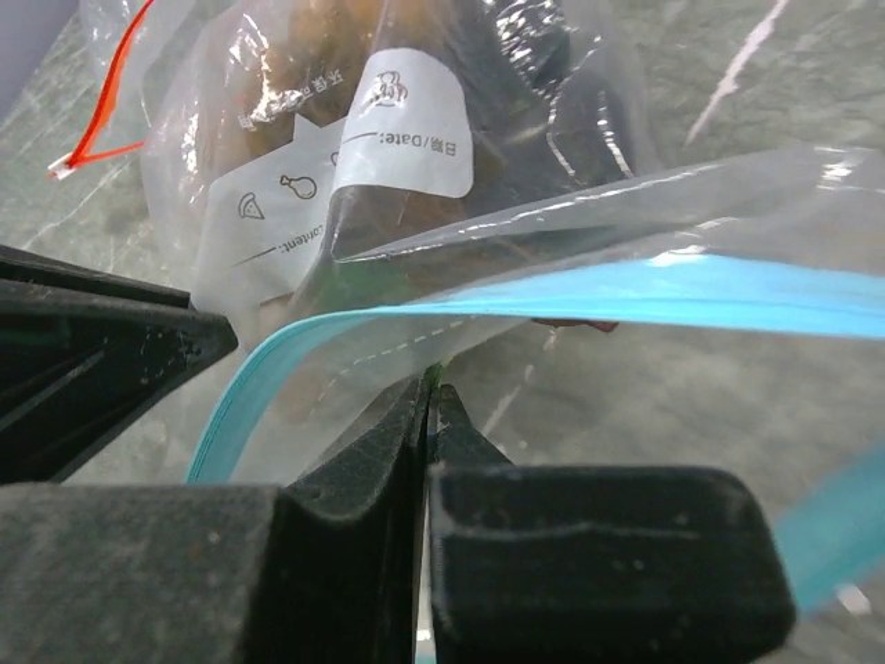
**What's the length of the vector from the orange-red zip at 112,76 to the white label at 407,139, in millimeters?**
Somewhere around 232 mm.

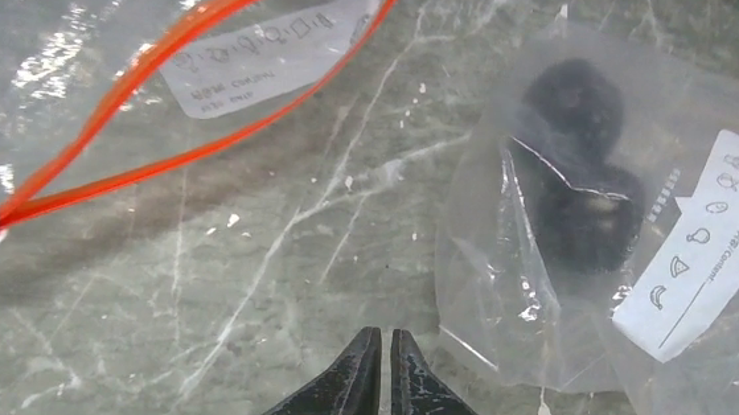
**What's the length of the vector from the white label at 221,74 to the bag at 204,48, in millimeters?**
Somewhere around 18 mm.

